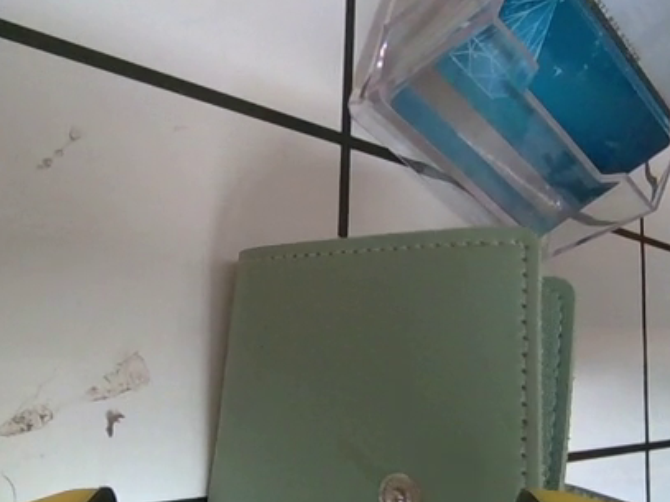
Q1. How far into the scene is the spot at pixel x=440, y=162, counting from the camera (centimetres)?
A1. 21.2 centimetres

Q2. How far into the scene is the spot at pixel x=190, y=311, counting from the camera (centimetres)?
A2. 15.4 centimetres

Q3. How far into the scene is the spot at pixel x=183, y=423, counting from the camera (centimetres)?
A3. 14.9 centimetres

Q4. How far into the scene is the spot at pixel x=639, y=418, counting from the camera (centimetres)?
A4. 30.6 centimetres

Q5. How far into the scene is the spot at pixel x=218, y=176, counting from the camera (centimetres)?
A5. 16.3 centimetres

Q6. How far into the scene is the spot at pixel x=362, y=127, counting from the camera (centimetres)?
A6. 20.0 centimetres

